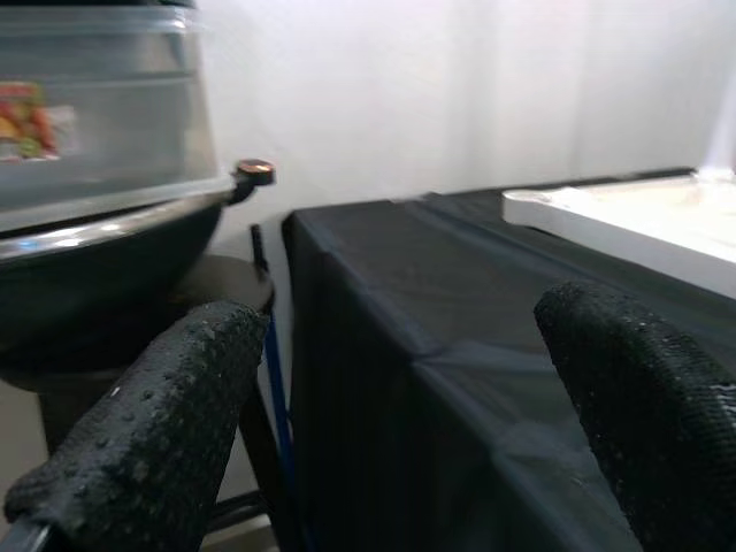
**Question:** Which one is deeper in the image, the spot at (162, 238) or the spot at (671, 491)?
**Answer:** spot at (162, 238)

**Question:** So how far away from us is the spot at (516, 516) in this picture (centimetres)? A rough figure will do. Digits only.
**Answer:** 20

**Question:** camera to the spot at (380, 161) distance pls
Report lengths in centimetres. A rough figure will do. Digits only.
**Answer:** 72

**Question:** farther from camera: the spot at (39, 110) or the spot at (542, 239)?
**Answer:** spot at (542, 239)

